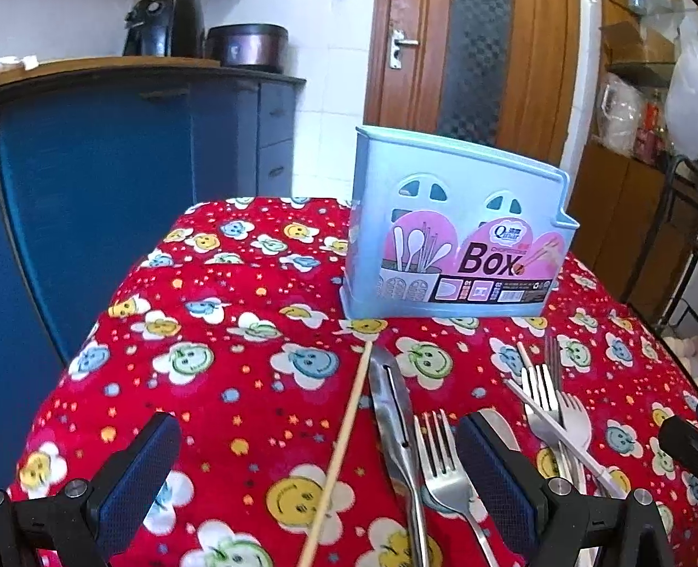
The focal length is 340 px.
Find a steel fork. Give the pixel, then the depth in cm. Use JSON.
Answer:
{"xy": [442, 469], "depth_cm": 15.2}

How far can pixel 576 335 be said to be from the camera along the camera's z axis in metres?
0.253

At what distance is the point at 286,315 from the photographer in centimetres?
24.7

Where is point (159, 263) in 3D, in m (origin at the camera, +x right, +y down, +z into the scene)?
(-0.193, -0.025, 0.309)

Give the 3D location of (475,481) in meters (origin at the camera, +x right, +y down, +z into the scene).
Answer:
(0.041, 0.060, 0.087)

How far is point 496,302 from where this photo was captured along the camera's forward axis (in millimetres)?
258

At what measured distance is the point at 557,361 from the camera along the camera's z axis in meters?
0.224

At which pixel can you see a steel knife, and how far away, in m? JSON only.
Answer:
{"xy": [397, 424], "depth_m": 0.162}

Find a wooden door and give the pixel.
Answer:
[471,41]

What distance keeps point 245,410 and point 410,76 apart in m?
1.406

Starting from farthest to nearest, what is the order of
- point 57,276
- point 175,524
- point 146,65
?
point 146,65
point 57,276
point 175,524

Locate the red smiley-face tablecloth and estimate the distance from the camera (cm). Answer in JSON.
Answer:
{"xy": [239, 337], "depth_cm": 21.4}

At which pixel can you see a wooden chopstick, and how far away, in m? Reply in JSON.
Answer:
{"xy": [334, 469], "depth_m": 0.142}

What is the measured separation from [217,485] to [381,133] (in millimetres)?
207

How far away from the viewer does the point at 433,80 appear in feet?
3.863

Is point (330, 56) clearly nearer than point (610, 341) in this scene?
No

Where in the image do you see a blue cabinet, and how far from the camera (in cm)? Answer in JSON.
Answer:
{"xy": [54, 218], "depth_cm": 34.8}

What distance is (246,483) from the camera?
0.131m

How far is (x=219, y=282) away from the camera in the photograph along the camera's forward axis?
279 mm

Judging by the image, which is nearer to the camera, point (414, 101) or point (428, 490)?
point (428, 490)

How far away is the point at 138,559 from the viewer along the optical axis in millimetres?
85

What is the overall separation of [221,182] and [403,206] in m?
0.783

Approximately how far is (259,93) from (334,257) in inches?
34.82
